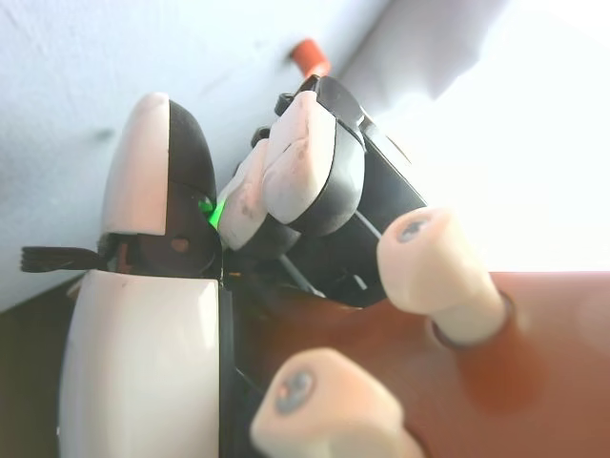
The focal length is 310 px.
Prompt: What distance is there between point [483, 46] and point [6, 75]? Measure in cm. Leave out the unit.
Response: 39.9

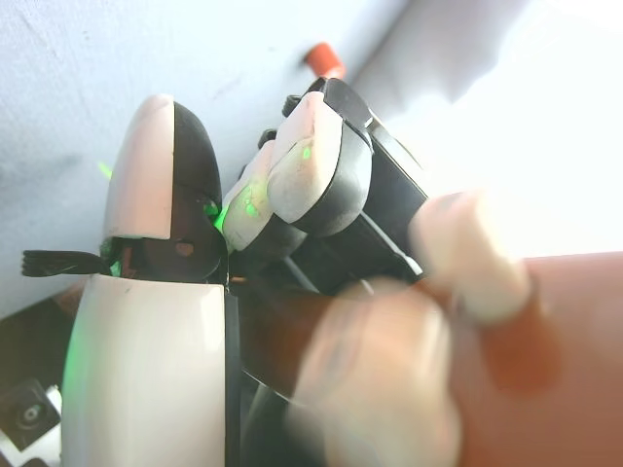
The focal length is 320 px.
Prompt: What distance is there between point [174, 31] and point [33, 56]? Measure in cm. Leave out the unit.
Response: 8.9

